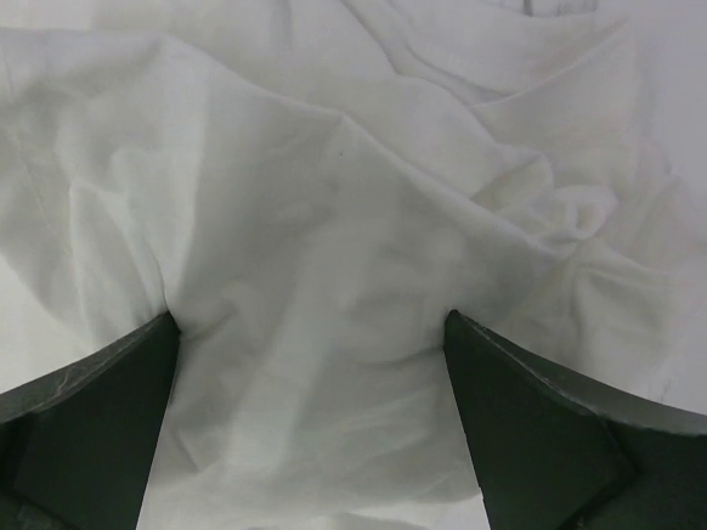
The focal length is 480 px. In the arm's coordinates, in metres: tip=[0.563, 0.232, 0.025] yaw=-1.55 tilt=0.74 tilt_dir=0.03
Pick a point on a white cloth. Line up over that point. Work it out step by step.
White cloth: at (324, 159)
Where the gripper would land: (309, 327)
Offset right in the image ≈ 0.004 m
Offset up in the image ≈ 0.051 m
Image right, in the arm's axes = (cos(yaw), sin(yaw)) = (cos(-1.55), sin(-1.55)) = (0.021, -1.000)
Image up, in the arm's axes = (-sin(yaw), cos(yaw)) = (1.000, 0.021)
Move = offset right × image right + offset up × image up = 0.004 × (0.021, -1.000) + 0.051 × (1.000, 0.021) = (0.051, -0.003) m
Goal = tip + move = (0.563, 0.232) + (0.051, -0.003) = (0.614, 0.229) m
Distance to move = √(0.051² + (-0.003)²) = 0.051 m
Lined up before moving (within 0.02 m)? 0.051 ≥ 0.02, so no
